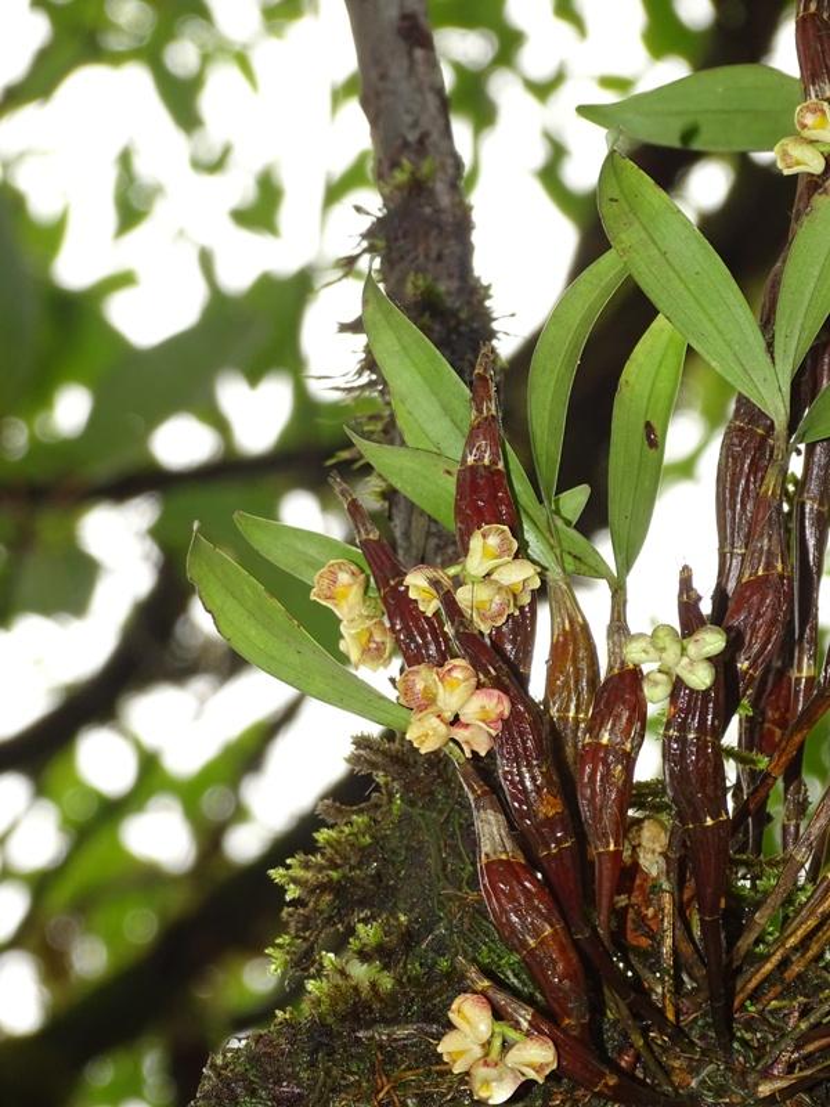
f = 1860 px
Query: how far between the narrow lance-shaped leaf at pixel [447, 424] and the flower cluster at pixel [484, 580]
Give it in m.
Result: 0.053
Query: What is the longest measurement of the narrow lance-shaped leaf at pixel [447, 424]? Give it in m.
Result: 0.087
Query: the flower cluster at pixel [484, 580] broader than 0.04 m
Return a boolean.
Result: false
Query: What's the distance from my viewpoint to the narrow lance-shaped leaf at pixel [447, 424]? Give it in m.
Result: 0.433
